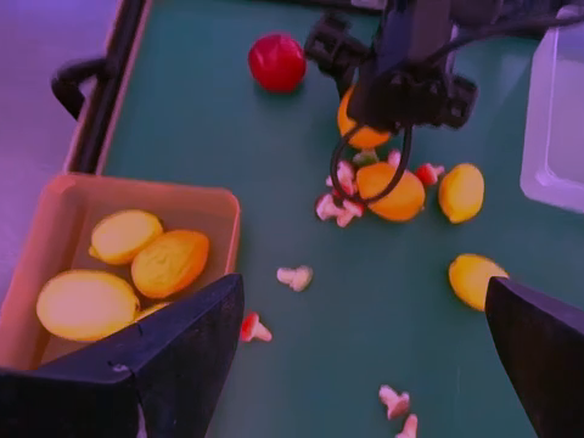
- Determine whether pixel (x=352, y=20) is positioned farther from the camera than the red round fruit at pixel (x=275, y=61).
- yep
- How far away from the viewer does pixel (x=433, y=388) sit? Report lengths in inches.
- Approximately 15.5 in.
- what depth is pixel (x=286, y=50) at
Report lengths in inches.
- 18.2 in or so.
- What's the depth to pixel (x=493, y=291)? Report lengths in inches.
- 4.0 in from the camera.
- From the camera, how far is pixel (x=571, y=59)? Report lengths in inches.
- It's 20.6 in away.
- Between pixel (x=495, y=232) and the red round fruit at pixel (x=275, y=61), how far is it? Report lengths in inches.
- About 13.0 in.
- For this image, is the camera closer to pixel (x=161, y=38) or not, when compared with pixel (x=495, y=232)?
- nope
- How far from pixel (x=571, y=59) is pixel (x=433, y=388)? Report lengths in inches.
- They're about 19.5 in apart.
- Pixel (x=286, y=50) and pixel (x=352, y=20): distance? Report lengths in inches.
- Close to 5.8 in.
